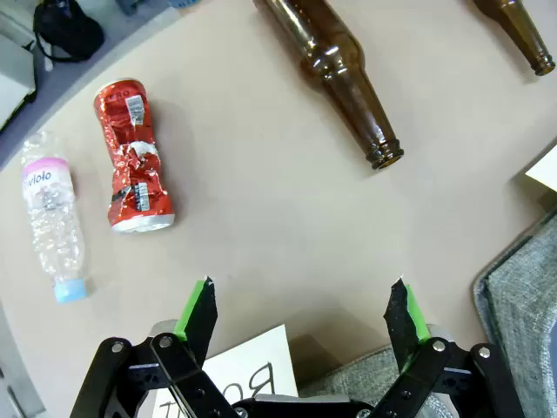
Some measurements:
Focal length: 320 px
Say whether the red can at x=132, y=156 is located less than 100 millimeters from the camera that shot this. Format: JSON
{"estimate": false}
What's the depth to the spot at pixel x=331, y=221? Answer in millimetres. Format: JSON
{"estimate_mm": 241}
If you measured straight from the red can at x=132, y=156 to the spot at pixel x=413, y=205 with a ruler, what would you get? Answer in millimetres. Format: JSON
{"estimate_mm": 220}
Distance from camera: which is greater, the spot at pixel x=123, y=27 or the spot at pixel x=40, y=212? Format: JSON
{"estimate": "spot at pixel x=123, y=27"}
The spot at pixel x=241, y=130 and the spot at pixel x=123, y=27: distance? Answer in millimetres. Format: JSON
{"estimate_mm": 1644}
